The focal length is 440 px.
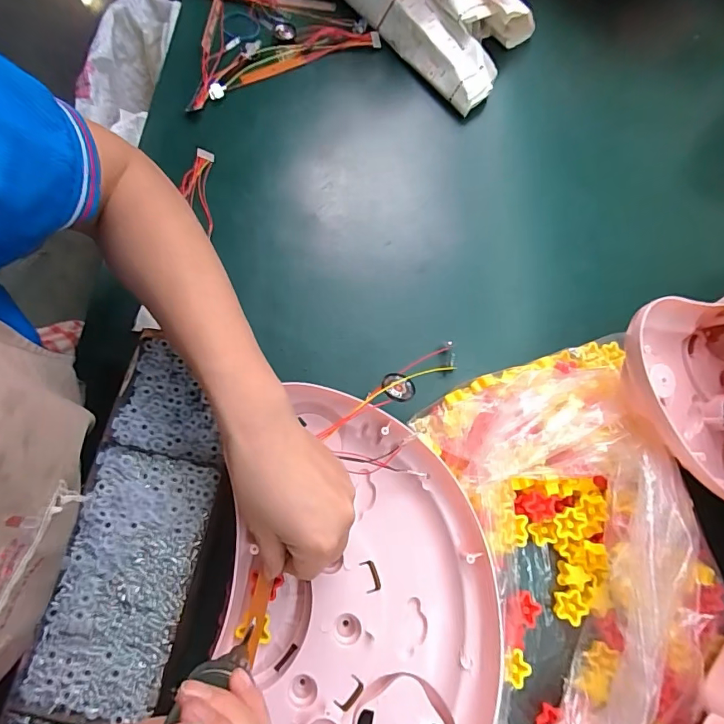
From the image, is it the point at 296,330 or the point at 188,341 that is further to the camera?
the point at 296,330

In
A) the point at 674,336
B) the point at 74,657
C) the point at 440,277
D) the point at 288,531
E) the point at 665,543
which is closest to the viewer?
the point at 288,531

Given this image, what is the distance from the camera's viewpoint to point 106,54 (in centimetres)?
59.4

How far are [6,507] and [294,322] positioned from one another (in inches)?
10.75

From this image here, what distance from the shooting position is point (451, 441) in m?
0.388

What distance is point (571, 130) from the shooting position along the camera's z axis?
498 millimetres

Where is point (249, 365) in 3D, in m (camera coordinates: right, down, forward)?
(-0.077, 0.002, 0.299)

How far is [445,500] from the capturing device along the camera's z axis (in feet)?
1.166

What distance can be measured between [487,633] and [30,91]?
450 mm

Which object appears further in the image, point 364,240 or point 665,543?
point 364,240

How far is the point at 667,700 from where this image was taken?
1.154 ft

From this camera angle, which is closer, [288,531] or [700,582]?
[288,531]

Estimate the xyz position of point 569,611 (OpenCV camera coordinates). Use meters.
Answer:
(0.172, 0.207, 0.383)

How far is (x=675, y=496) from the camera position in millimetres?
362

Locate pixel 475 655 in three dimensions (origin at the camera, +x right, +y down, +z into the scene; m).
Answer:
(0.081, 0.212, 0.329)

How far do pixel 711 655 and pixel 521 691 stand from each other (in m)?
0.157

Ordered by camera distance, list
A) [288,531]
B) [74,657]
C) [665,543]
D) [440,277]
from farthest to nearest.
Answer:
[440,277], [665,543], [74,657], [288,531]

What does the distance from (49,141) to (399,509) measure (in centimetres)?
34.2

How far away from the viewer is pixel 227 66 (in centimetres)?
50.3

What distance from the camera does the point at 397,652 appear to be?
340 millimetres

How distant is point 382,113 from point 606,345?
1.168ft

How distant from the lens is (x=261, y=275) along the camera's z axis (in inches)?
17.66

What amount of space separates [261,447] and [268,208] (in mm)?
293
